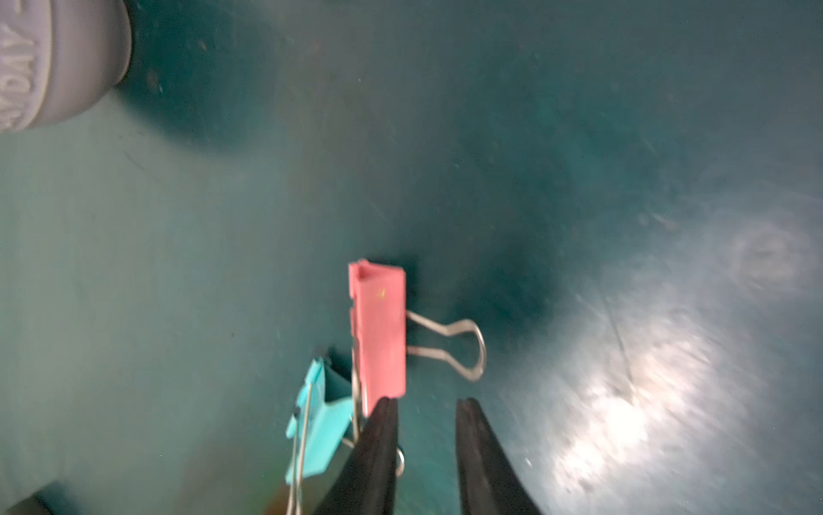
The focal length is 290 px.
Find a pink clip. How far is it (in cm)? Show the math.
Pixel: (375, 281)
Edge pixels: (354, 338), (405, 336)
Apparent size = √((405 − 354)² + (338 − 336)²) = 51 px
Actual size ≈ 2.1 cm
Depth = focal length × actual size ÷ apparent size = 290 × 2.1 ÷ 51 = 11.9 cm
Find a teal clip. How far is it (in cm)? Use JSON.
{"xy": [330, 404], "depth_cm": 13.3}
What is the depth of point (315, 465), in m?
0.144
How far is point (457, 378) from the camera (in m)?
0.125
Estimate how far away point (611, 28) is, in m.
0.088
